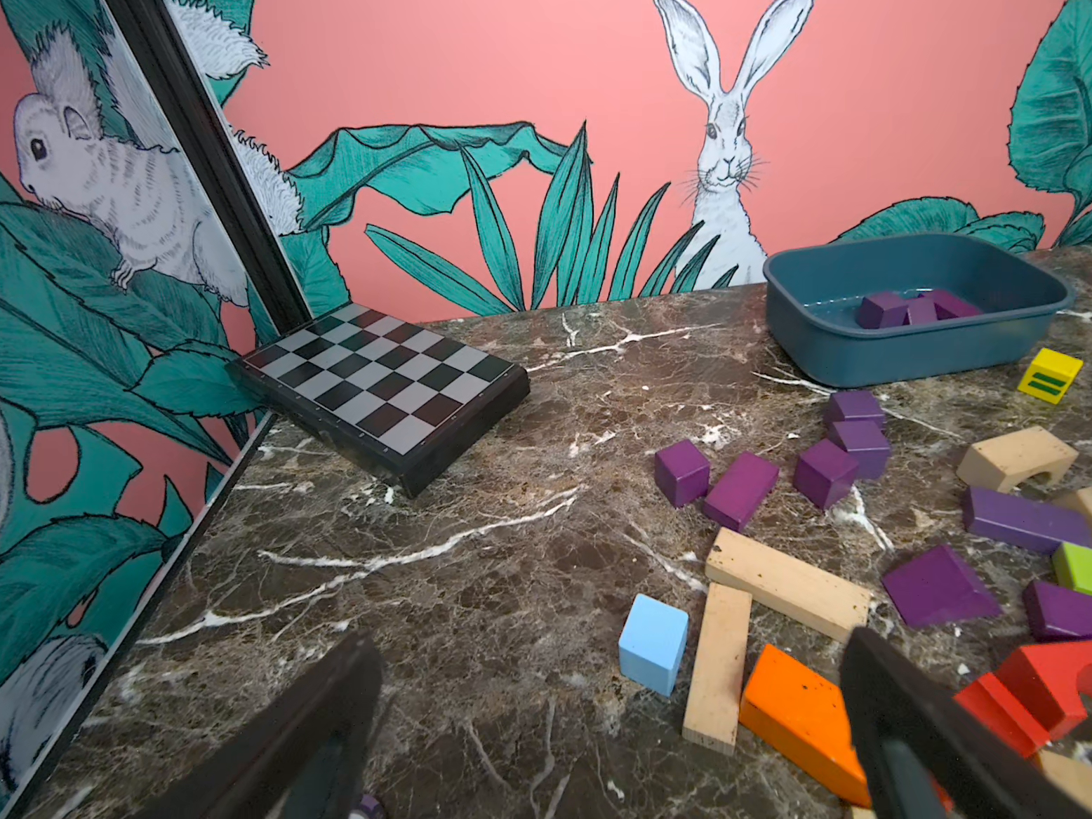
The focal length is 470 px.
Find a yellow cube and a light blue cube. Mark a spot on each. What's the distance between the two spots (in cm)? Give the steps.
Yellow cube: at (1052, 370), depth ≈ 38.7 cm
Light blue cube: at (654, 633), depth ≈ 24.2 cm
Gap across the image ≈ 36.6 cm
Depth gap = 38.7 − 24.2 = 14.5 cm
Straight-line distance = √(gap across the image² + depth gap²) = √(36.6² + 14.5²) = 39.4 cm
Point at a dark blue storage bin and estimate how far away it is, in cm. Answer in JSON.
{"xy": [823, 279], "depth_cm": 52.0}
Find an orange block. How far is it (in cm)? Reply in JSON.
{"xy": [795, 715], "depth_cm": 21.2}
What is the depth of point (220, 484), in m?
0.450
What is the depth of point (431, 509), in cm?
35.3
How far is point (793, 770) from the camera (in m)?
0.220
